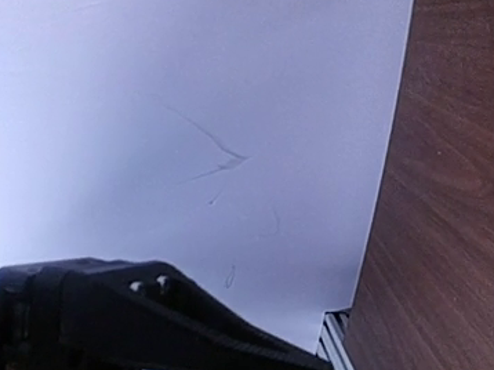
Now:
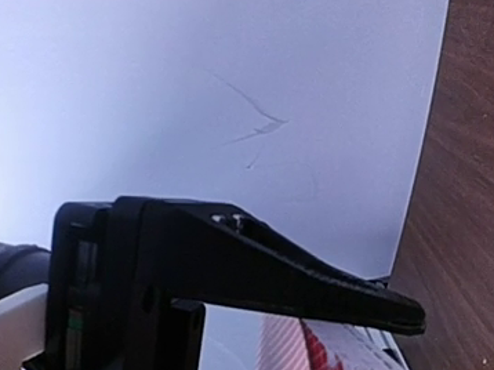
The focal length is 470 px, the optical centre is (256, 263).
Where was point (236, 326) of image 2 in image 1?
hidden
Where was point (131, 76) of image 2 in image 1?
[96, 113]
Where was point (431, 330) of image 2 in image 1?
[387, 364]
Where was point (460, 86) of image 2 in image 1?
[416, 123]
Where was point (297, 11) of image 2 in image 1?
[258, 50]
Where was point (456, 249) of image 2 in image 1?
[411, 284]
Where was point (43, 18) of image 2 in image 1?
[12, 55]
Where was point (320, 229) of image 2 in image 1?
[282, 263]
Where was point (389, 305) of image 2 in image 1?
[295, 369]
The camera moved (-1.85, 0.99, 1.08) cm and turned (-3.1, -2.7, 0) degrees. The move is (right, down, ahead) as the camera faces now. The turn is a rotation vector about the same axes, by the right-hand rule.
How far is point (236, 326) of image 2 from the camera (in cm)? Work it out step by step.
Match in image 1: hidden, so can't triangulate
Depth: about 61.9 cm
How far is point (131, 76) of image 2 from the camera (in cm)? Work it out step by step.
Match in image 1: (96, 113)
Lens distortion: too large to triangulate
Depth: about 45.2 cm
